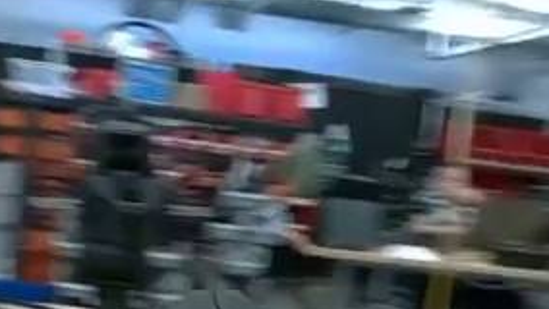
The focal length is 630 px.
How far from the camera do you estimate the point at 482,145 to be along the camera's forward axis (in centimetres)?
505.0

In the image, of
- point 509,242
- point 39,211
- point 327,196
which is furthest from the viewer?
point 509,242

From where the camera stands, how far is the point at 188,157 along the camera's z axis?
245.1cm

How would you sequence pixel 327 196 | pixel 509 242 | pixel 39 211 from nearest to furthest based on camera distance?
pixel 327 196 < pixel 39 211 < pixel 509 242

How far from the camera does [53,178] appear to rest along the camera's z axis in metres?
2.643

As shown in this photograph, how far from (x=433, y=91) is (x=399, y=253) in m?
2.858

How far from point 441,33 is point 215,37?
1707mm

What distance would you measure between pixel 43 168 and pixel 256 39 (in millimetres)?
2582

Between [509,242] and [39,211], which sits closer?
[39,211]

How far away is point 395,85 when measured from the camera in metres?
5.092

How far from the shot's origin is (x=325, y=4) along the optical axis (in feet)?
16.355

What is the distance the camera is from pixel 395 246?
266.3 cm

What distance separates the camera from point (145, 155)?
63.7cm

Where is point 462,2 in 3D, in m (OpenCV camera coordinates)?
(1.348, -1.107, 5.113)

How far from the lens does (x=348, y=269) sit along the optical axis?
2.753 metres

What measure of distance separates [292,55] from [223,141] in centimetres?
262.8

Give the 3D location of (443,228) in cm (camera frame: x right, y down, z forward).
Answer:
(72.0, 33.6, 292.3)

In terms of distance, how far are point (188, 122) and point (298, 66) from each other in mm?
2617

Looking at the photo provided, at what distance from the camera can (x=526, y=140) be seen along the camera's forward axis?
5.140m

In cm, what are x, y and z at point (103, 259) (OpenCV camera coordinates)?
(-20.6, 12.7, 72.8)

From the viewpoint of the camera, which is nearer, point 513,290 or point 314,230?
point 314,230

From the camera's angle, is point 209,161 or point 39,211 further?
point 39,211

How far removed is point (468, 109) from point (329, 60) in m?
1.113
